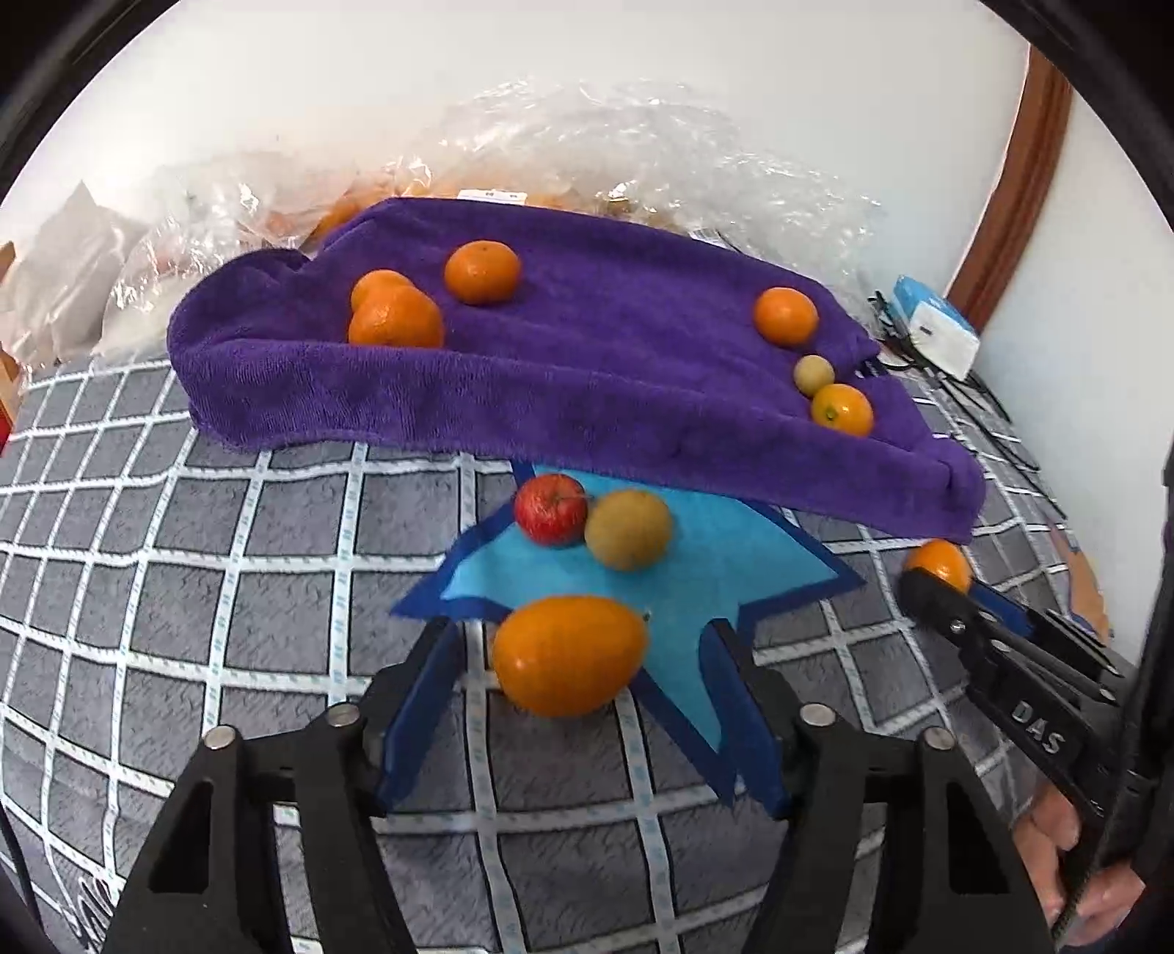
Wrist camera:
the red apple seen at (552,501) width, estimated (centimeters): 2.2
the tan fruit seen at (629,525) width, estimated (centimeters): 2.6
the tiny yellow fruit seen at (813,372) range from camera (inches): 8.4
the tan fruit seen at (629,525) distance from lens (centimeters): 13.1
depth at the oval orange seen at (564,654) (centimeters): 9.8
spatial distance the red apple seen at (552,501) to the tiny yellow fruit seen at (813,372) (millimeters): 172
